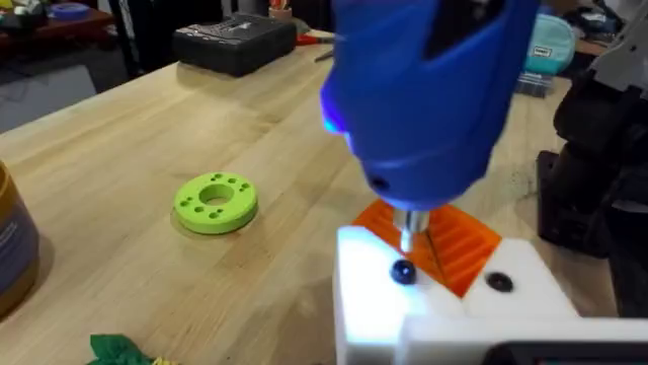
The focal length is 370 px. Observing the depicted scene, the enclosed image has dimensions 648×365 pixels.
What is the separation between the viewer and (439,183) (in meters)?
0.121

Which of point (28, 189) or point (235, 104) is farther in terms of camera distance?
point (235, 104)

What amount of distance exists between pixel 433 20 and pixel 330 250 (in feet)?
1.002

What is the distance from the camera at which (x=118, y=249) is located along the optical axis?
0.364 metres

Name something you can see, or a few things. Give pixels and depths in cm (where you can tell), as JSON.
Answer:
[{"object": "black case", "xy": [235, 44], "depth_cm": 69.9}, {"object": "orange-yellow bucket", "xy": [15, 248], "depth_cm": 29.1}, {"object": "white holder", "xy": [425, 295]}, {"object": "dark screw", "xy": [404, 271]}, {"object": "green vegetable", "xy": [116, 349], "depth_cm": 26.0}]

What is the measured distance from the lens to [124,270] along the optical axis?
13.61 inches

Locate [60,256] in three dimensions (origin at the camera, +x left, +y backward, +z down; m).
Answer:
(0.251, -0.354, 0.067)

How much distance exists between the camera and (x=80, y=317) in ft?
1.001

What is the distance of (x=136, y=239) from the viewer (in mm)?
376

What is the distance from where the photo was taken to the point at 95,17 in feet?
4.368

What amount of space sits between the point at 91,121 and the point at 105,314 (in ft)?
1.196

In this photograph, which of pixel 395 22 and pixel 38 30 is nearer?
pixel 395 22

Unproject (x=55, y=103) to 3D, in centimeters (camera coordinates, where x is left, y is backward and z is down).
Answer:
(97.2, -134.6, -30.0)

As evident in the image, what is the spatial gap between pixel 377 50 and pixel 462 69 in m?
0.023

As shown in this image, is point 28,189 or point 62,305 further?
point 28,189

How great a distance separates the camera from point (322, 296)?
13.15 inches

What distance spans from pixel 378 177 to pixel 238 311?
0.777 feet

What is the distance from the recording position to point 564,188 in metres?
0.422
